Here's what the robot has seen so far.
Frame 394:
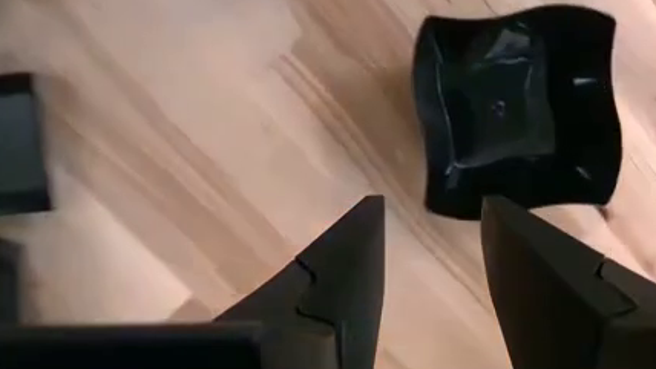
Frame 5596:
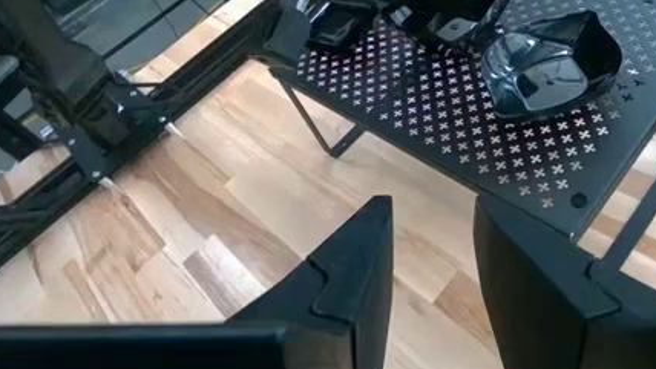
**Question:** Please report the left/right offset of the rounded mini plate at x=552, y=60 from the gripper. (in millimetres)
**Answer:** 94 millimeters to the right, more or less.

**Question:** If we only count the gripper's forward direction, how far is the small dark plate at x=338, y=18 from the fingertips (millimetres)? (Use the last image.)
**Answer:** Close to 362 millimeters.

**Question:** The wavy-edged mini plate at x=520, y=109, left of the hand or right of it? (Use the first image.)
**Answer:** Looks like right.

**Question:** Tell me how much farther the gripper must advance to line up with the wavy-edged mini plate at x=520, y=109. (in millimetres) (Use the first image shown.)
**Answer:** 129 millimeters or so.

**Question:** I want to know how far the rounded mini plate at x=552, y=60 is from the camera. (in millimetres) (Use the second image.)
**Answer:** Looks like 326 millimeters.

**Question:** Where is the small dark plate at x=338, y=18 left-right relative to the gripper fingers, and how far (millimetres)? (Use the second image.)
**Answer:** Roughly 61 millimeters to the left for the small dark plate at x=338, y=18.

